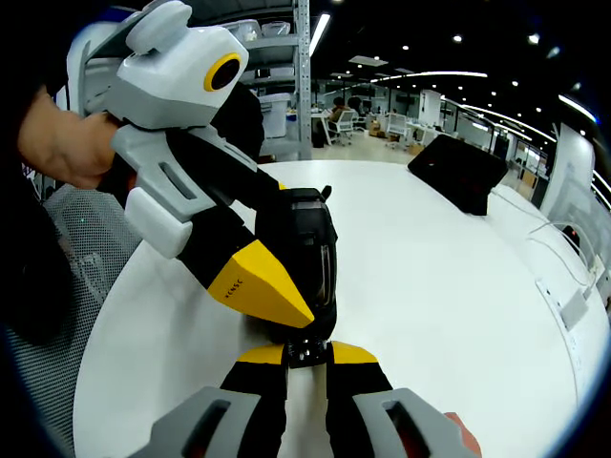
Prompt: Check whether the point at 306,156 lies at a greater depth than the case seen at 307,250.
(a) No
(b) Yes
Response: b

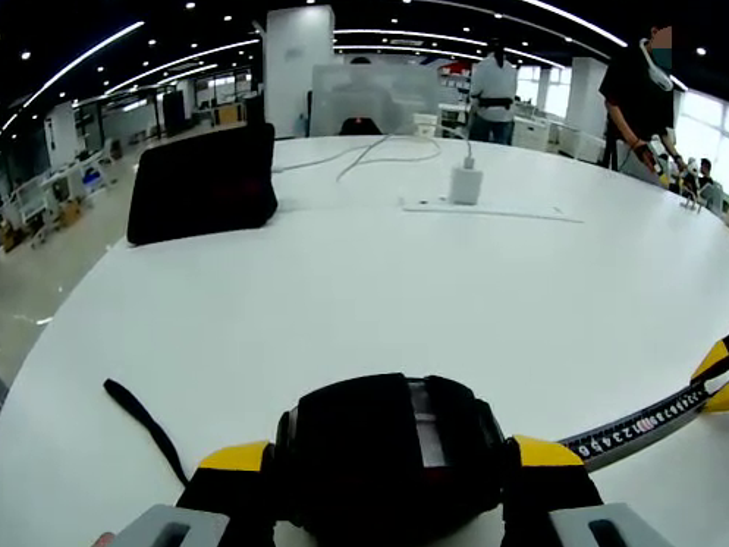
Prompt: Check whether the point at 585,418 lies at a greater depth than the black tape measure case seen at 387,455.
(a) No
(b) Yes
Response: b

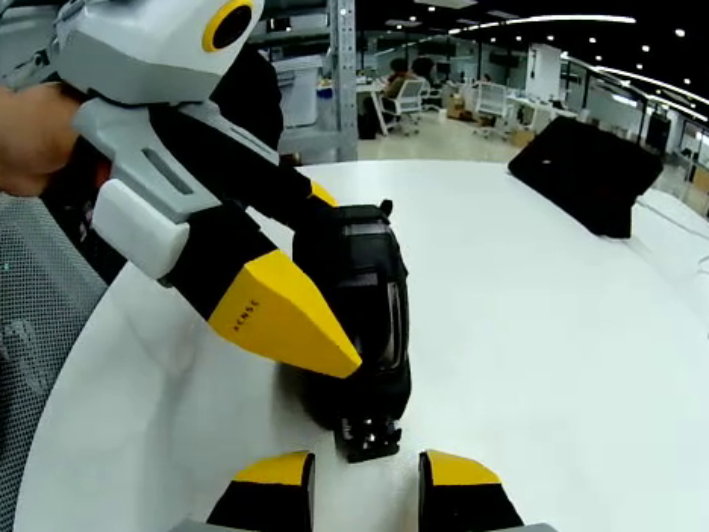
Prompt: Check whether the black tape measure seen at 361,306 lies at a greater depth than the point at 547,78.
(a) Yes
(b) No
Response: b

